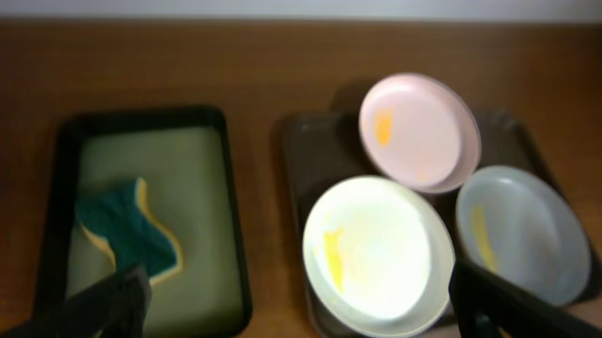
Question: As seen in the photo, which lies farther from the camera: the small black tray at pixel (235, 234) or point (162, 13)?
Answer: point (162, 13)

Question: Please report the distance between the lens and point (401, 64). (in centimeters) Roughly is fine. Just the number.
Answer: 58

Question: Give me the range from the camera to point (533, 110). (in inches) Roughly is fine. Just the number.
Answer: 23

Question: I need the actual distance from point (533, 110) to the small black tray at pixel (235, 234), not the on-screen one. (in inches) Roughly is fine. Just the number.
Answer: 23

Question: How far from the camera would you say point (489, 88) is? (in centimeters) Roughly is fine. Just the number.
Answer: 58

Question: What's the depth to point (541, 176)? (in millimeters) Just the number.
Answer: 497

